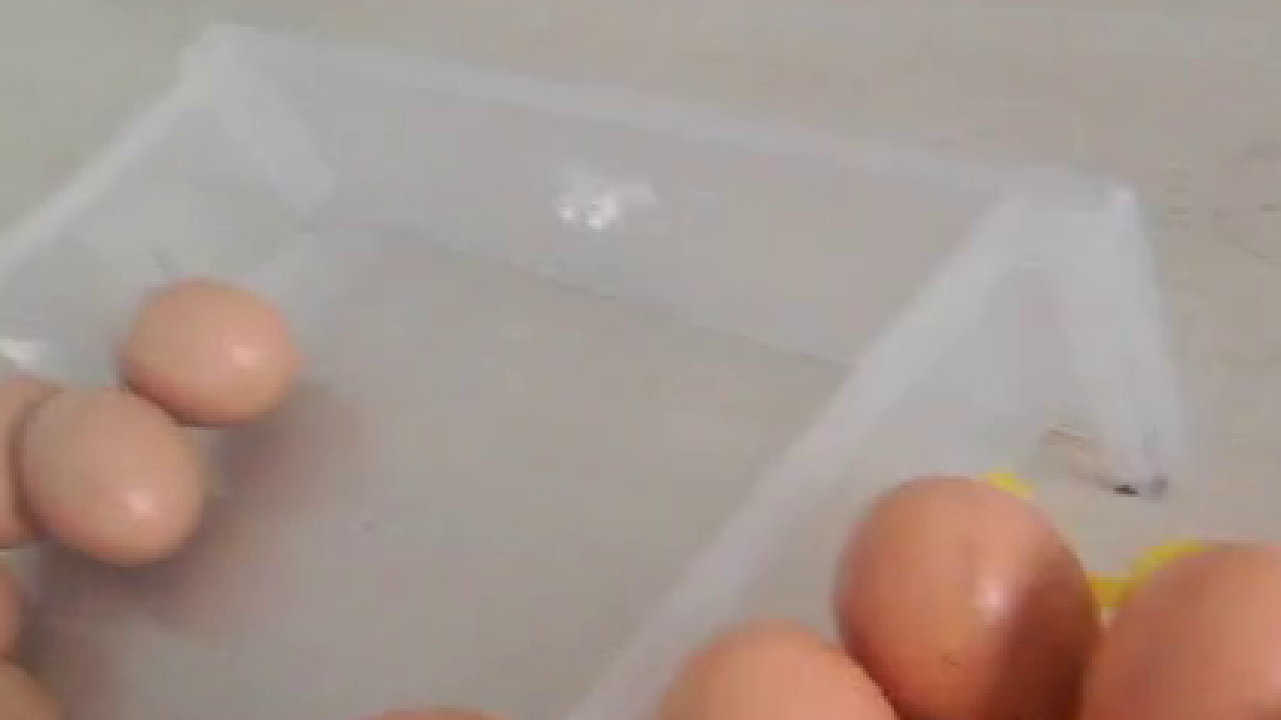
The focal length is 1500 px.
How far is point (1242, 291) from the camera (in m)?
0.349
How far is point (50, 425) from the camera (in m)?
0.405
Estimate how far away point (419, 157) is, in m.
0.458
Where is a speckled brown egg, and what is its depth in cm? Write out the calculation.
Location: (114, 477)
Edges: (112, 392), (112, 562)
Size in the image = 562 - 392 = 170 px
Real size ≈ 4.7 cm
Depth = focal length · real size / size in the image = 1500 · 4.7 / 170 = 41.5 cm
